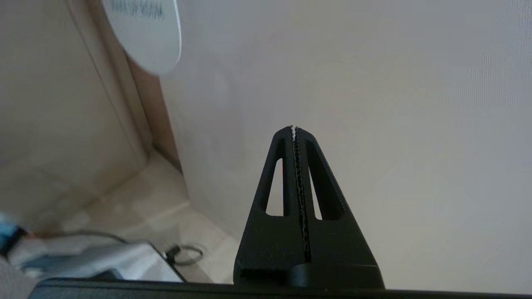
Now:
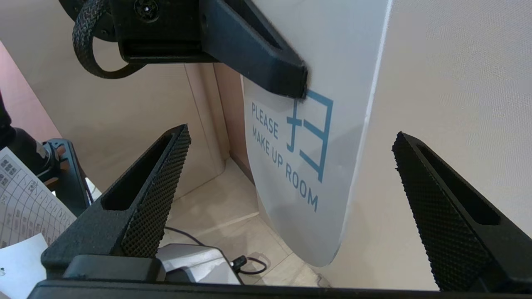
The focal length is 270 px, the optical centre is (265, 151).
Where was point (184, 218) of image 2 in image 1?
[108, 218]
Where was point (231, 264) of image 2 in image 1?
[164, 257]
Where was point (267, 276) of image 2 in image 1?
[204, 263]
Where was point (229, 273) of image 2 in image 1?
[162, 267]
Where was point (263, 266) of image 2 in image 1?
[199, 254]
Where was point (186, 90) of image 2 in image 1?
[93, 76]
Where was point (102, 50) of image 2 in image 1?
out of view
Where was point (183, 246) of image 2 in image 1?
[105, 248]
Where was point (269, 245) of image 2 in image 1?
[204, 232]
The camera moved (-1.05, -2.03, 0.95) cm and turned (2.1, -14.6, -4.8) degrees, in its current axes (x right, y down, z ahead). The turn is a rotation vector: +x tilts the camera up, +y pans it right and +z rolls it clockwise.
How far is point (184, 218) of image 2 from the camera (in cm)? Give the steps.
Match in image 1: (108, 218)
Lens distortion: small
With the camera's turn undone = (108, 218) rotated by (-2.1, 14.6, 4.8) degrees = (184, 212)
Shift in y = 212 - 218 = -6 px, too small to triangulate
Depth by eye ≈ 100.4 cm
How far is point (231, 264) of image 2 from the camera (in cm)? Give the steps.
Match in image 1: (164, 257)
Lens distortion: small
With the camera's turn undone = (164, 257) rotated by (-2.1, 14.6, 4.8) degrees = (228, 256)
Shift in y = 256 - 264 = -8 px, too small to triangulate
Depth by eye ≈ 67.9 cm
